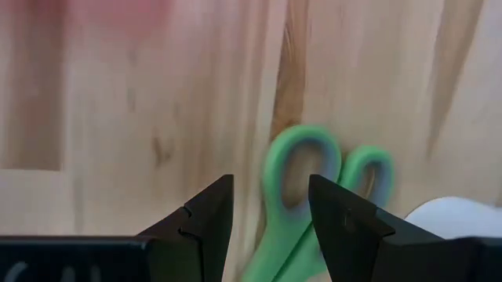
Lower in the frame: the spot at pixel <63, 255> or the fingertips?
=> In the frame, the spot at pixel <63, 255> appears lower than the fingertips.
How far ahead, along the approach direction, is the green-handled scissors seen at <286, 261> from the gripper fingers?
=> The green-handled scissors seen at <286, 261>: 1.5 centimetres.
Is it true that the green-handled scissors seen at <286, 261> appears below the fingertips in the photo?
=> Yes.
